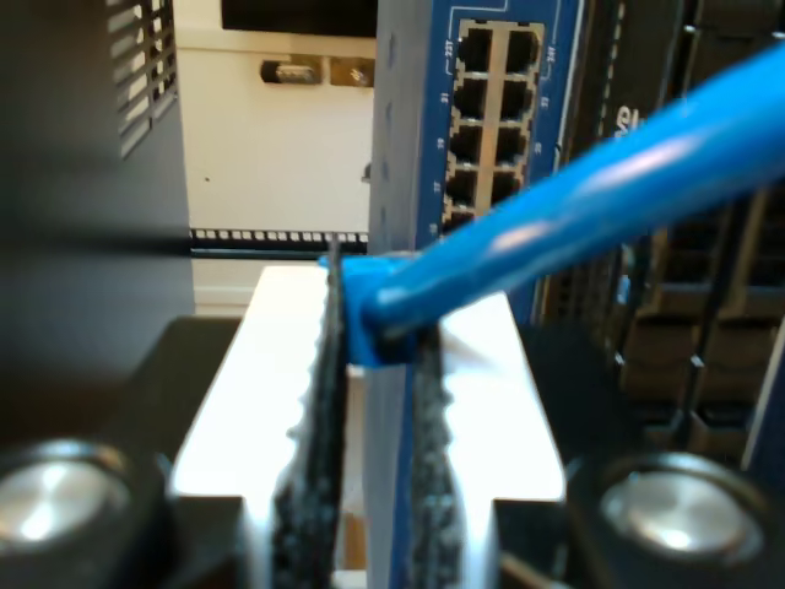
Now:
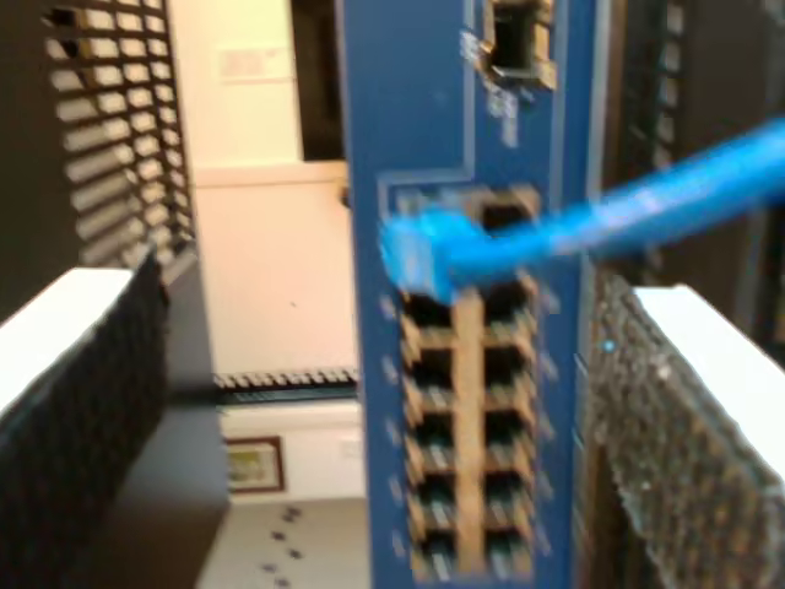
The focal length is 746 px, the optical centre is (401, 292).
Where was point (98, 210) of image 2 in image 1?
[115, 45]
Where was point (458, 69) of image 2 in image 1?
out of view
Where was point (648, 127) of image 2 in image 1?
[615, 8]
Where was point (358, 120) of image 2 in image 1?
out of view
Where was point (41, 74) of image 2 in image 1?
out of view
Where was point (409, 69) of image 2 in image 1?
out of view
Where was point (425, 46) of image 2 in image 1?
out of view
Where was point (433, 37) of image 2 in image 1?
out of view
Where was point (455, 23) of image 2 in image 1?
out of view
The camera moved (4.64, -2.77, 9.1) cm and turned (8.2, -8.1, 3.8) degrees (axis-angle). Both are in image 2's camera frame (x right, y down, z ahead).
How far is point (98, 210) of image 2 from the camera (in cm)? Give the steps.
In image 1: (115, 45)
Lens distortion: small
With the camera's turn undone = (115, 45) rotated by (-8.2, 8.1, -3.8) degrees = (227, 181)
Shift in x = 227 - 98 = 129 px
Pixels from centre = 227 - 401 = -174 px
Depth = (focal length * move right - pixels from centre * move ahead) / shift = (746 * 4.64 - (-174) * 9.1) / 129 = (3461.44 - (-1583.4)) / 129 = 5044.84 / 129 = 39.1 cm
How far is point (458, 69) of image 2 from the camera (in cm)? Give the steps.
In image 1: out of view, so can't triangulate
Depth by eye ~ 13.2 cm
